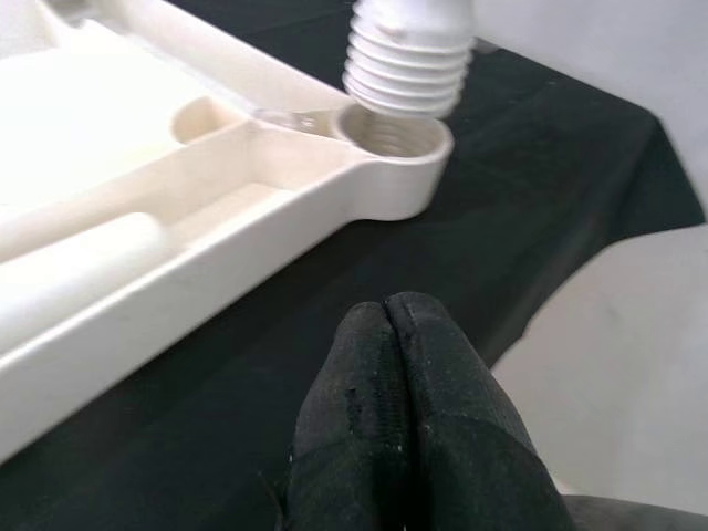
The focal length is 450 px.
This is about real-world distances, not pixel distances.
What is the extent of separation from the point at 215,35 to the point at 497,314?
0.23m

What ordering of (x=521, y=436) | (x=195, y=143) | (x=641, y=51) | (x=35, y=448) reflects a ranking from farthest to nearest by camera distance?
(x=641, y=51)
(x=195, y=143)
(x=35, y=448)
(x=521, y=436)

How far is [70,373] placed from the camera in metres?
0.14

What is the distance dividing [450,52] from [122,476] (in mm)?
190

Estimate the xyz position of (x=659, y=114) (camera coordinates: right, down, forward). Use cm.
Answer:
(27.6, -14.1, 41.3)

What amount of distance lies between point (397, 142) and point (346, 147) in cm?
4.0

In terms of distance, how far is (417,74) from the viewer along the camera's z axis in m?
0.18

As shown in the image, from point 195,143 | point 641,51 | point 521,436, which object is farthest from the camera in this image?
point 641,51

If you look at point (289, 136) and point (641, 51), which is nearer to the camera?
point (289, 136)

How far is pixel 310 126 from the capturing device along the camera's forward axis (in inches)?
8.35

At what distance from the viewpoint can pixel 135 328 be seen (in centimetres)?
14.7

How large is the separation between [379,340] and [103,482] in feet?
0.38

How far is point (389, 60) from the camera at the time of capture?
0.18m

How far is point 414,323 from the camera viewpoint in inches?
3.09

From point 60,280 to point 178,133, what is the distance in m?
0.10

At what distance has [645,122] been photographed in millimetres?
366

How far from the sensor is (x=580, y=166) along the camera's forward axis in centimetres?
30.3

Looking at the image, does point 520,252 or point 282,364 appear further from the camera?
point 520,252

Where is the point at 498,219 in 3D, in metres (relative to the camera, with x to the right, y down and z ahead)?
(0.075, -0.026, 0.245)

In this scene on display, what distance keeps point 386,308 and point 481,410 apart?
0.04 metres

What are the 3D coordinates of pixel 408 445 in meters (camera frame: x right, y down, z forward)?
(0.007, 0.024, 0.060)

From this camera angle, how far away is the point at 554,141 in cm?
32.3

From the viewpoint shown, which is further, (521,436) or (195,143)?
(195,143)
